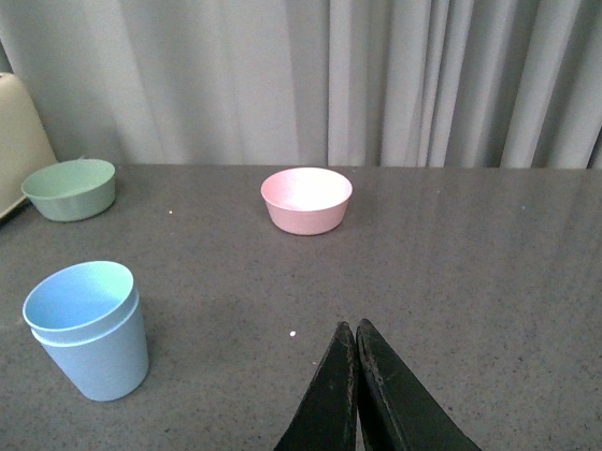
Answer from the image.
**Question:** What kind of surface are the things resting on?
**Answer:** They are on a dark grey, speckled flat surface.

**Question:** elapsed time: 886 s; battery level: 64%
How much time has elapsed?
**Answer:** The elapsed time is 886 s.

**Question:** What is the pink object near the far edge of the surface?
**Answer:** It is a pink cup.

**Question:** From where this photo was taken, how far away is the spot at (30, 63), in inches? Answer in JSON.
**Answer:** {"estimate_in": 26.4}

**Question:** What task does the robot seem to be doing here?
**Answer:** Stacking cups

